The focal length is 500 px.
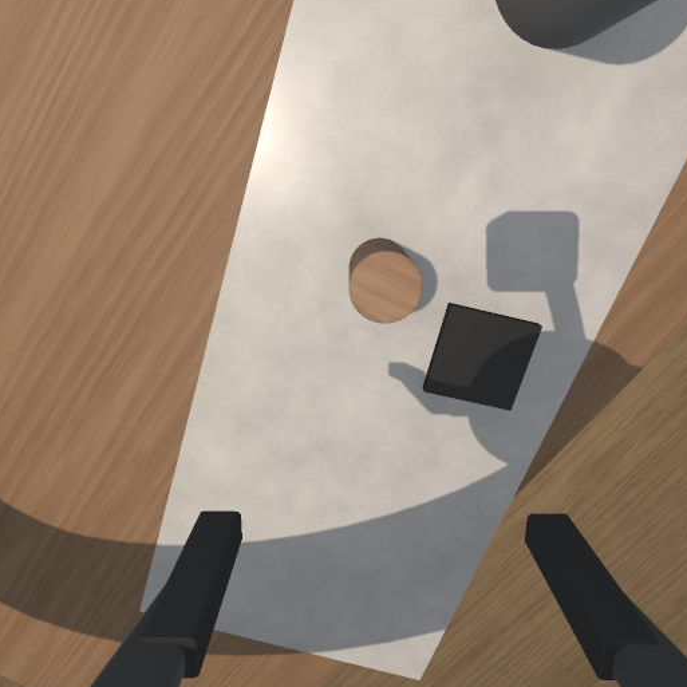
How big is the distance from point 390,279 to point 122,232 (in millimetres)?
178

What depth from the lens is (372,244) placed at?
290 mm

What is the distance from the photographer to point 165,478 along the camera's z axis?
0.38 m

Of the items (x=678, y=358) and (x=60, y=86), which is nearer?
(x=60, y=86)

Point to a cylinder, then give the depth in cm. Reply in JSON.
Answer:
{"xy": [383, 281], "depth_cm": 26.3}

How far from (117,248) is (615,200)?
316mm

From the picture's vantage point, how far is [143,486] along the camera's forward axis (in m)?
0.38

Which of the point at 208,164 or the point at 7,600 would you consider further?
the point at 7,600

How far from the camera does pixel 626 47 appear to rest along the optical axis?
0.28 meters

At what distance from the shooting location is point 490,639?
4.294ft

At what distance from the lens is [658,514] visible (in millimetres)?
1181

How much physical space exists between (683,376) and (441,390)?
0.99m

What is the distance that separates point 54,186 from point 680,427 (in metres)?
1.26

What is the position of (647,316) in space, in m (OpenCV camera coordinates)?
(0.204, -0.018, 0.331)

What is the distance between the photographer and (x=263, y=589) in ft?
1.33

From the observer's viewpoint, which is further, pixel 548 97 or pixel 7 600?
pixel 7 600

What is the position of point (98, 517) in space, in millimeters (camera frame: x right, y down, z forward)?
(-190, 135, 386)

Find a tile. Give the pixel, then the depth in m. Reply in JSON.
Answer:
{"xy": [481, 356], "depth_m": 0.331}

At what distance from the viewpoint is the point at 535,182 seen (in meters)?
0.30
